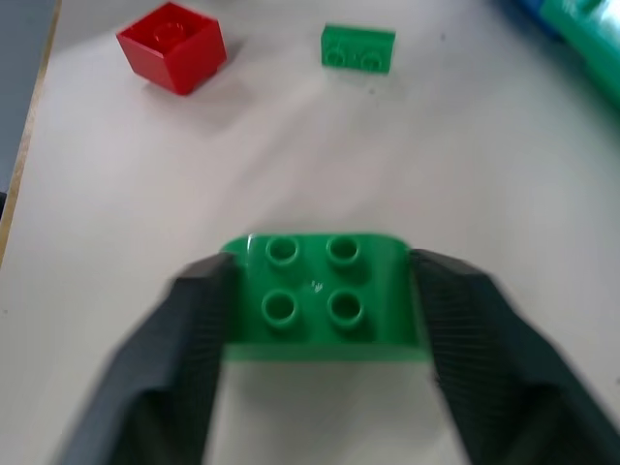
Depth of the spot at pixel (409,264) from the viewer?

10.3 cm

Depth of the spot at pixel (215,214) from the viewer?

13.6 cm

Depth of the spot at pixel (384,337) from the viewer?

9.0 cm

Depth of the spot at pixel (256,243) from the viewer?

10.5 cm

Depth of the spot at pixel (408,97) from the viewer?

16.8 cm

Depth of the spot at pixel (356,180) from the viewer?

14.5 cm

